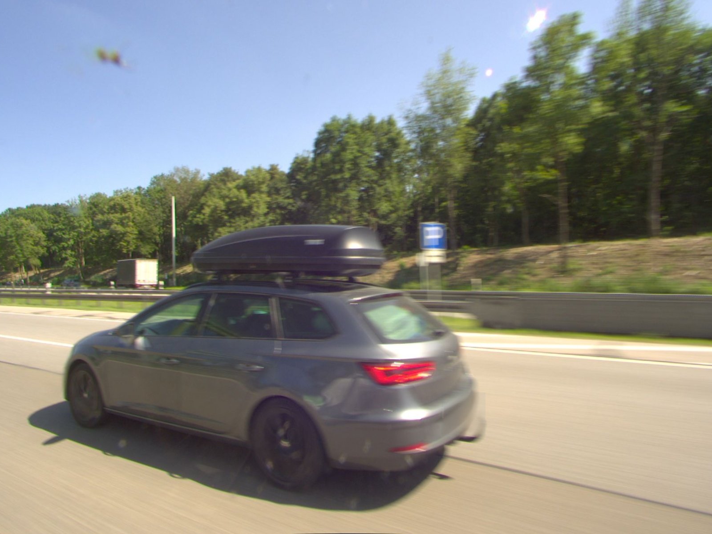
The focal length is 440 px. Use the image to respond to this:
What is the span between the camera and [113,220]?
69.6 meters

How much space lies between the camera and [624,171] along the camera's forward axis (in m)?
40.7

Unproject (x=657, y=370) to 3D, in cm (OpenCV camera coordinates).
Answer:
(474, 157, 697)

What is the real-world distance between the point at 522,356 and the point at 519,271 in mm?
23536

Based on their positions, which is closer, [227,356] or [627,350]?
[227,356]

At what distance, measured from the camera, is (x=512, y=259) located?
32608 millimetres

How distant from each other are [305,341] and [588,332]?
10.5 meters

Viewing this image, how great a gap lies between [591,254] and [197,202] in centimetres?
6026

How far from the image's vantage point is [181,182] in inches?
2877

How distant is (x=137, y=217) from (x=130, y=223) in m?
1.88

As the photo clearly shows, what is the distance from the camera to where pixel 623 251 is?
2704 centimetres

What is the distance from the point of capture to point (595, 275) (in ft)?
83.9

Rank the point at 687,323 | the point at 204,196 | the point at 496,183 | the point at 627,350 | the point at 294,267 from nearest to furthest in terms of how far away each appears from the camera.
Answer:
1. the point at 294,267
2. the point at 627,350
3. the point at 687,323
4. the point at 496,183
5. the point at 204,196

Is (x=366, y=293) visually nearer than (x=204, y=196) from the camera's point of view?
Yes

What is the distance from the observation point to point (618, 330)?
35.0ft

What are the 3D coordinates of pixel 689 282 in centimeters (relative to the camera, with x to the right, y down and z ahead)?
(1606, 71, 2146)

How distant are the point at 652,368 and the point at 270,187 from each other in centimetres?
5090

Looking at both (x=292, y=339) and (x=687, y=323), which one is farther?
(x=687, y=323)

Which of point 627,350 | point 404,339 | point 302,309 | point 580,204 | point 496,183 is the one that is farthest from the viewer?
point 580,204

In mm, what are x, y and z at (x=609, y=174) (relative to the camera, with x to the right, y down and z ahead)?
(22925, -8036, 40313)

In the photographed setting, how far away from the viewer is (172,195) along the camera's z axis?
71231 millimetres

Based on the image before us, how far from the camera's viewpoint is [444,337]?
277 cm

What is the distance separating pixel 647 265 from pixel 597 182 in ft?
84.3
